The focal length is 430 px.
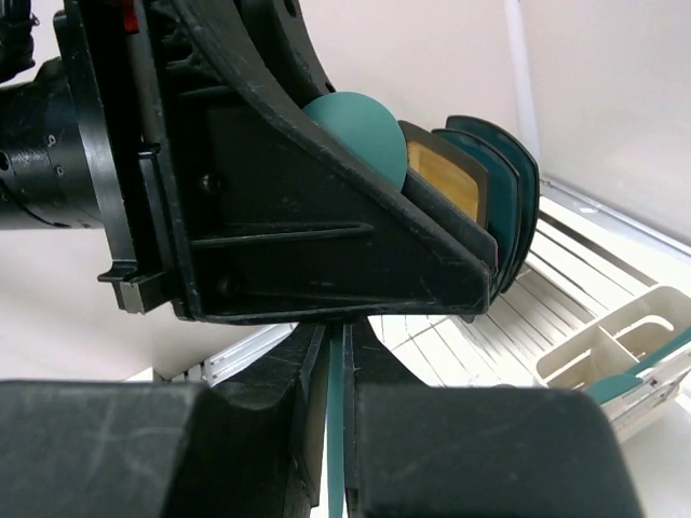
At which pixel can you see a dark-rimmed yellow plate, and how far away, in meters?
(445,178), 0.460 meters

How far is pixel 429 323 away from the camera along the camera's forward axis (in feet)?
1.835

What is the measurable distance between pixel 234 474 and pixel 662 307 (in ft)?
1.181

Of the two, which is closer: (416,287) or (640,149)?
(416,287)

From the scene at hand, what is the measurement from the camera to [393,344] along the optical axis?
55.3 cm

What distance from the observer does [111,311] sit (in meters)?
0.619

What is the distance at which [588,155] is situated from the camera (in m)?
0.648

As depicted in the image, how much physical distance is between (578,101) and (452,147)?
31.7cm

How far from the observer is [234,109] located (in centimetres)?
11.1

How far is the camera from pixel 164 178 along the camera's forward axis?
111mm

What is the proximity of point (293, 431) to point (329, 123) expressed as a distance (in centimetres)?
8.5

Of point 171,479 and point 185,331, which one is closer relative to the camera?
point 171,479

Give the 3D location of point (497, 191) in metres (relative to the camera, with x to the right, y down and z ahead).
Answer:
(0.141, -0.064, 0.419)

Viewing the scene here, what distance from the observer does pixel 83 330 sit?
2.028ft

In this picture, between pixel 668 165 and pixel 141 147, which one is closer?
pixel 141 147

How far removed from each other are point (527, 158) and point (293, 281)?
35.7cm

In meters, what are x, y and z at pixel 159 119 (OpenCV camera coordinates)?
(-0.049, -0.035, 0.106)

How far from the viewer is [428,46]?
1.982 ft
